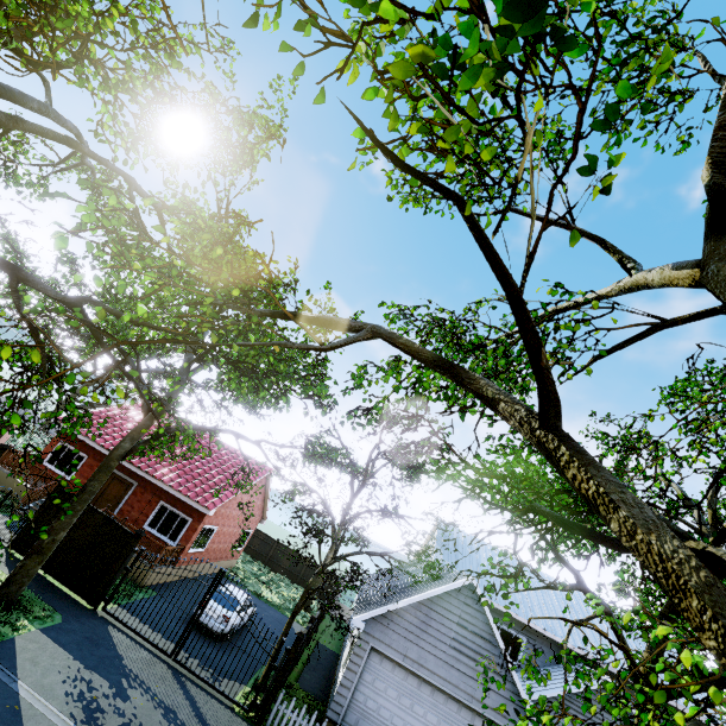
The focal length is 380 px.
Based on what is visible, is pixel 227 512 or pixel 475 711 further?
pixel 227 512

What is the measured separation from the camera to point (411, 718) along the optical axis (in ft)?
42.3

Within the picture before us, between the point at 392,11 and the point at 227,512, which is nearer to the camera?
the point at 392,11

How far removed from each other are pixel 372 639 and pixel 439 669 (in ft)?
8.18

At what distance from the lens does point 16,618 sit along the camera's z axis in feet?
33.9

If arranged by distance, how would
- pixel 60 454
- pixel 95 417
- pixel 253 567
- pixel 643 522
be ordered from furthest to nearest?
pixel 253 567, pixel 95 417, pixel 60 454, pixel 643 522

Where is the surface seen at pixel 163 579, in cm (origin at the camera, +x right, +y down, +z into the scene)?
(-933, 1012, 1763)

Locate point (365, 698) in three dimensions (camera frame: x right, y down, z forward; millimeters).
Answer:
(78, 11665, 13128)

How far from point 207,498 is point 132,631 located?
23.3ft

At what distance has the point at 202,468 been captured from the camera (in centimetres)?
2153

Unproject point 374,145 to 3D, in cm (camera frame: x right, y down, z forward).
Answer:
(8, -152, 268)

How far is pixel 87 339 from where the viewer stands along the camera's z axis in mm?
39628

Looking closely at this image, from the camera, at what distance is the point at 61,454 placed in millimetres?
20532

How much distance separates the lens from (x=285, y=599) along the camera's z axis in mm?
26131

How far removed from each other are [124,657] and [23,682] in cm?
299

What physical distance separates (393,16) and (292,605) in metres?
31.0

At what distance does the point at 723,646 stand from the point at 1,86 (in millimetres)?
12711

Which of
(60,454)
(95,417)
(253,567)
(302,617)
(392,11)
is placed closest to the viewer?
(392,11)

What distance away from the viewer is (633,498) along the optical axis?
2.51 m

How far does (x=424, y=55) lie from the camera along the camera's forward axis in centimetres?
191

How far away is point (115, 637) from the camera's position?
39.0 ft

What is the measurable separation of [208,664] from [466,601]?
31.0ft

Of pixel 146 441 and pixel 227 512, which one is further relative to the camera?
pixel 227 512
